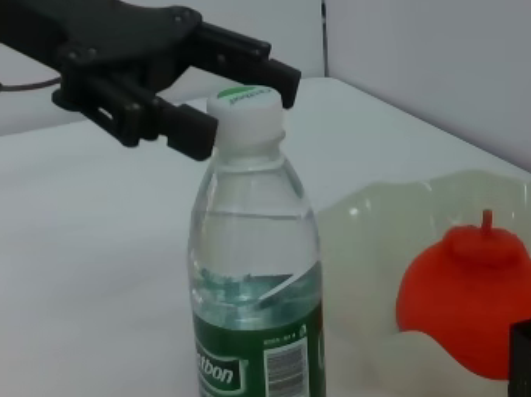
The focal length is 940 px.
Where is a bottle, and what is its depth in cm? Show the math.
Pixel: (255, 279)
Opposite edges: (189, 276), (320, 271)
Size in pixels = √((320 - 189)² + (276 - 271)²) = 131 px
Real size ≈ 5.7 cm
Distance from the camera = focal length × real size / size in pixels = 940 × 5.7 / 131 = 40.9 cm
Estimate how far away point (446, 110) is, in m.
0.862
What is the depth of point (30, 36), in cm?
40.7
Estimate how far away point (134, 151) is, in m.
0.844
